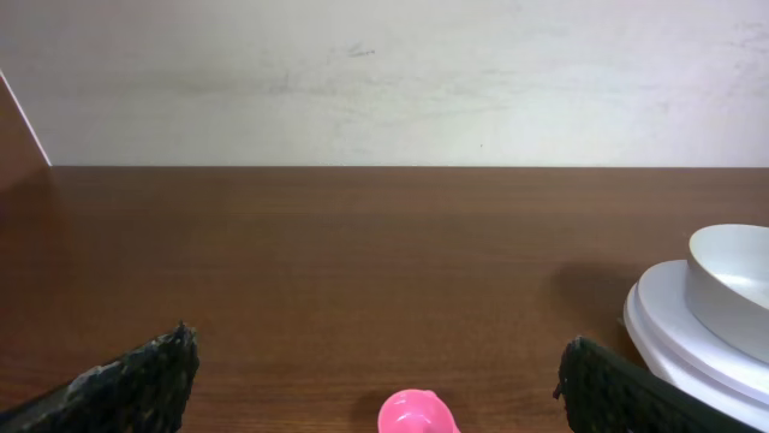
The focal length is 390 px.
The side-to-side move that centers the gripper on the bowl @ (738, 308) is 0.221 m right.
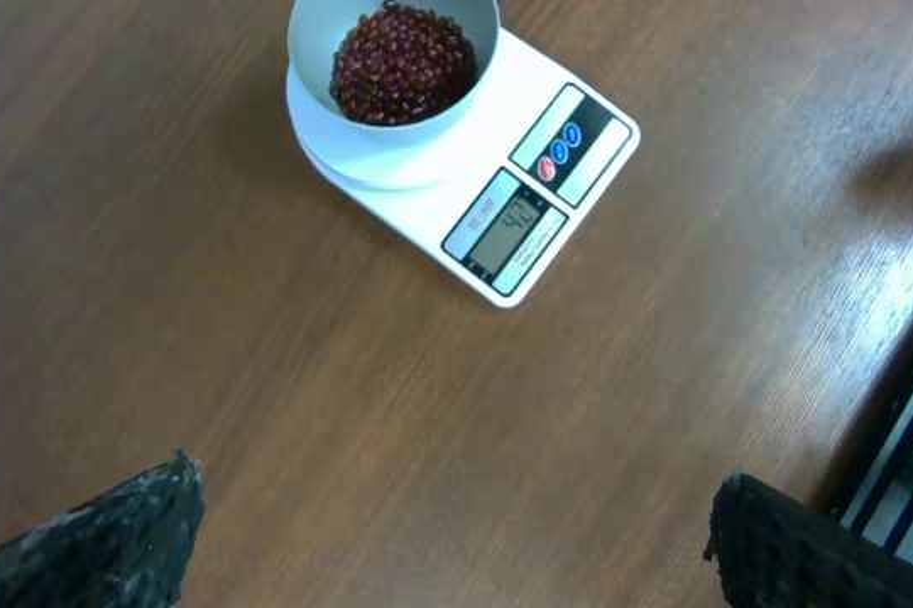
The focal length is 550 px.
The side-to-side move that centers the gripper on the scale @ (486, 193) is 0.013 m right.
